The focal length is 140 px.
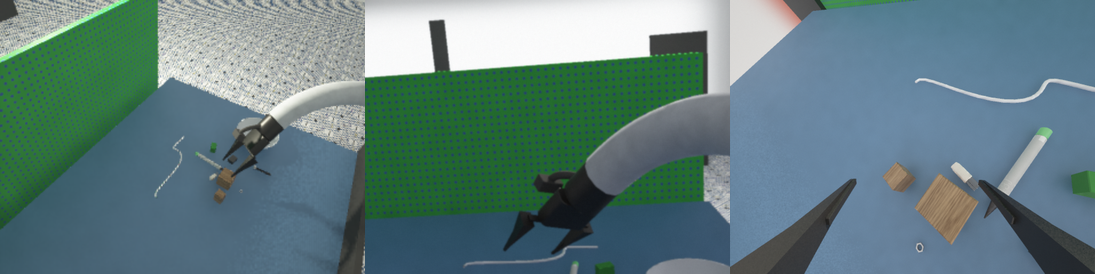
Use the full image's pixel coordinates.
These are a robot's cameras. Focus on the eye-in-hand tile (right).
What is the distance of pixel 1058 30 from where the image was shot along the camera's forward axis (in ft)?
0.857

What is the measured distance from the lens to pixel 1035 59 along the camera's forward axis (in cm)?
25.2

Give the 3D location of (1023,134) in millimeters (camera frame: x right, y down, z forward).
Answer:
(165, -4, 206)

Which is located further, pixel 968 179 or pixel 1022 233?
pixel 968 179

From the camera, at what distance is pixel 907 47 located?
402 millimetres

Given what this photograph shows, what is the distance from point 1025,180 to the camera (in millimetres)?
182

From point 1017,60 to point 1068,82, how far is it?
0.089m

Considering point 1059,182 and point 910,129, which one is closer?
point 1059,182

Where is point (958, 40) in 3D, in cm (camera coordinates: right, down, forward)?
(11.5, -24.2, 34.4)

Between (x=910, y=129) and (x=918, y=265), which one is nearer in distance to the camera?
(x=918, y=265)

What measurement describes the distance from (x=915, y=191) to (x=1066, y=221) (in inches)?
7.11

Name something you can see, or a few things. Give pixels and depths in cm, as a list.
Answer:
- nut (917,248): 18.5 cm
- plug (965,176): 19.5 cm
- marker (1022,164): 17.8 cm
- block (898,177): 19.6 cm
- cube (946,207): 15.3 cm

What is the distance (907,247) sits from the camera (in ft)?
0.632

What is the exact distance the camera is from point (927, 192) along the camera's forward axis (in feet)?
0.544

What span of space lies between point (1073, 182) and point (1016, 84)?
0.552 ft

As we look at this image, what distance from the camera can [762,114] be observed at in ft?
1.763

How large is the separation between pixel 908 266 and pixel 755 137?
0.636 meters

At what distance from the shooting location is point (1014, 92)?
0.238 metres
